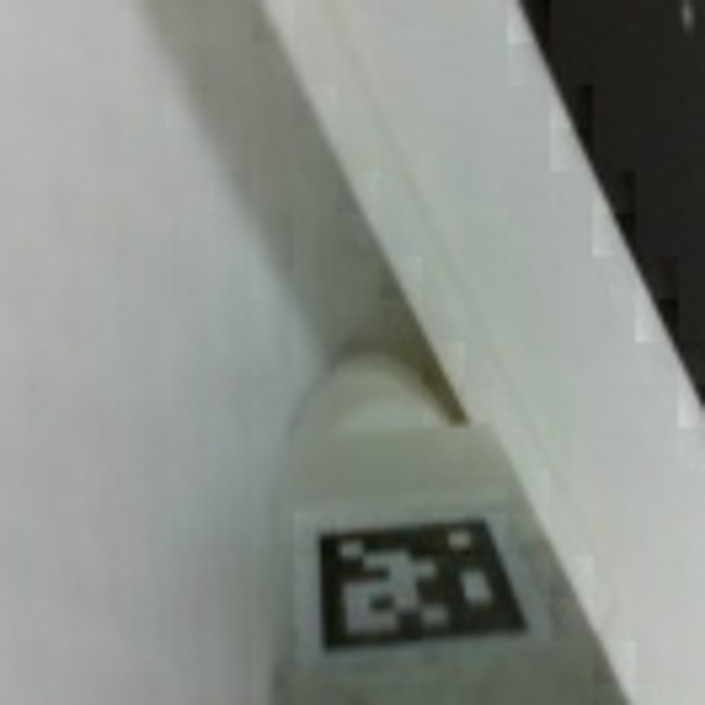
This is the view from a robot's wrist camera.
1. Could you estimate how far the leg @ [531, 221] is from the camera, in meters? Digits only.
0.122
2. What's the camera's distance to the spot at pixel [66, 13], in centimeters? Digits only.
14.2
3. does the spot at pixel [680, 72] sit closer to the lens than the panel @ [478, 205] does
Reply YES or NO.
NO.
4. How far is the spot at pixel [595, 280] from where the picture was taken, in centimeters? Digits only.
12.4
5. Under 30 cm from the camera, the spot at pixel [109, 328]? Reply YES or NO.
YES.
